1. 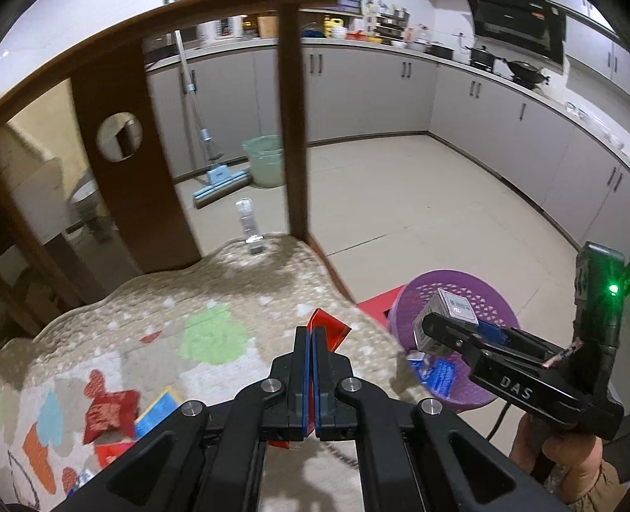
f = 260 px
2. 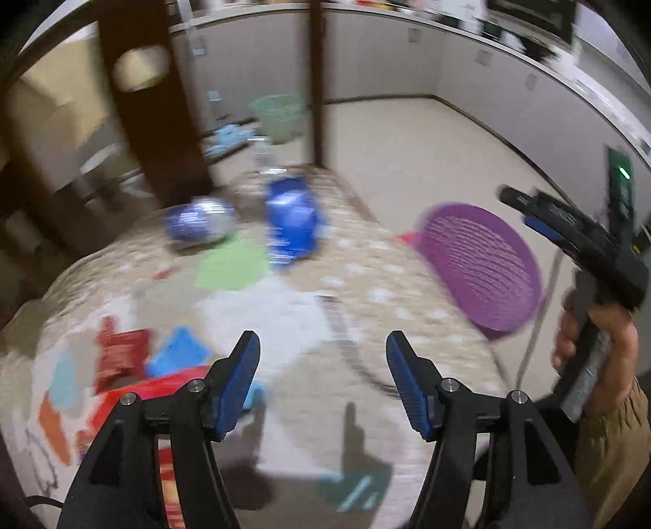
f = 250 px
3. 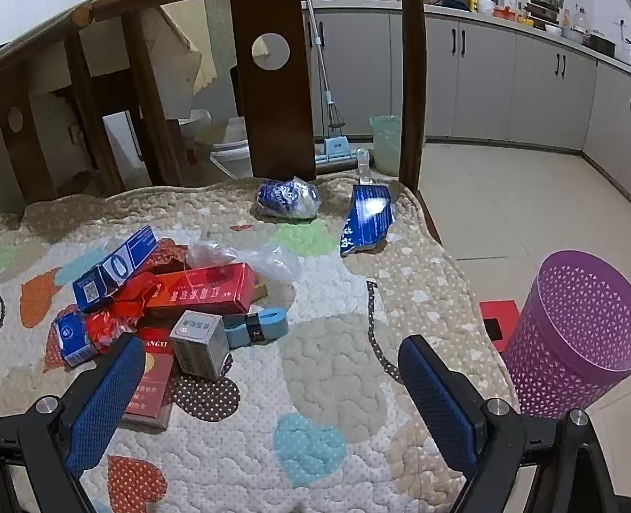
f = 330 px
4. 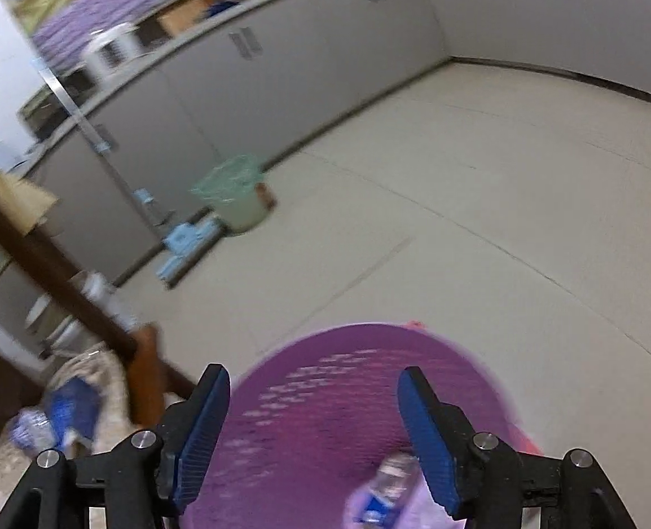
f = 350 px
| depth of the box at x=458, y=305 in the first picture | 17.8 cm |
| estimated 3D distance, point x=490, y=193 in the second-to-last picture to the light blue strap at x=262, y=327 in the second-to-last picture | 136.4 cm |
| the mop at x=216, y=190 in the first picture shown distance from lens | 118.3 cm |
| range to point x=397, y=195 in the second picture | 95.5 cm |
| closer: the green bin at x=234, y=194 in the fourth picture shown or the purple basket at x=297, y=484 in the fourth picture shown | The purple basket |
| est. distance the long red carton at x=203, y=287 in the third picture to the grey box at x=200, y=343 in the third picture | 5.8 cm |
